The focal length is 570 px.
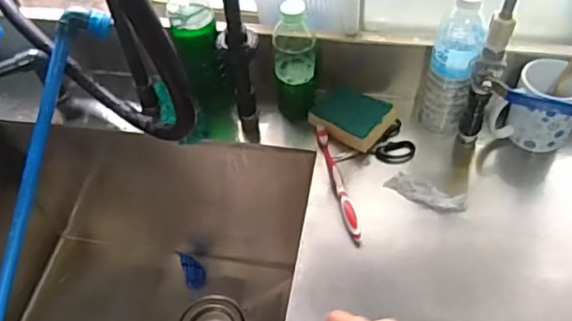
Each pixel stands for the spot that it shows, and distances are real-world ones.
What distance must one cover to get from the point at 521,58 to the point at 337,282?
0.382 metres

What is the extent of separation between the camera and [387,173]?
2.509 ft

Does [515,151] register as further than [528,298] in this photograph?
Yes

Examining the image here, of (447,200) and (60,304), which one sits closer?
(447,200)

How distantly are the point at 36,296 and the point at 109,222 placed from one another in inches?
8.55

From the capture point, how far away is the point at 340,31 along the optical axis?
2.550 feet

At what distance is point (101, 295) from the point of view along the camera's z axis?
1133 mm

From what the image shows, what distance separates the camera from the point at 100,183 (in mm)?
1207

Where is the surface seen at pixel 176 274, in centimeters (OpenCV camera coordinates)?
(-20.0, 20.9, 104.7)

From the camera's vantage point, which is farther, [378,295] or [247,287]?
[247,287]

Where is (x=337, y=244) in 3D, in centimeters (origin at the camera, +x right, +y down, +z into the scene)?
(6.3, 10.3, 69.9)

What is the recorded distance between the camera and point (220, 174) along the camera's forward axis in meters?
1.119

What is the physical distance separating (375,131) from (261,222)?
368 mm

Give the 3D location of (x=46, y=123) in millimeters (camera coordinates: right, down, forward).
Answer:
(-341, -53, 813)

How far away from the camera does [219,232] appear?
1112 millimetres

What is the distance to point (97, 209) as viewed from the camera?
3.958 feet

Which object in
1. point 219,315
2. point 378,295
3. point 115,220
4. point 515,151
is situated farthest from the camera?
point 115,220

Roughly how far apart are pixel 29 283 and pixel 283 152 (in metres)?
0.562

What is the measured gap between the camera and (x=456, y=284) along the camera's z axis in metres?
0.664

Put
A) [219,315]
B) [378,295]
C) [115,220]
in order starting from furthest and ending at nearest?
1. [115,220]
2. [219,315]
3. [378,295]

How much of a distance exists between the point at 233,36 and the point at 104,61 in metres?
0.320

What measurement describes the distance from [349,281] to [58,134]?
24.93 inches

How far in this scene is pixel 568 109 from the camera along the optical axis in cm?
66.5
